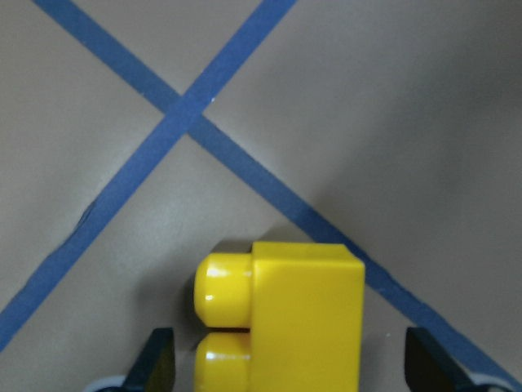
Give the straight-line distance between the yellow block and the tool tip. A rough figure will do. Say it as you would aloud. three centimetres
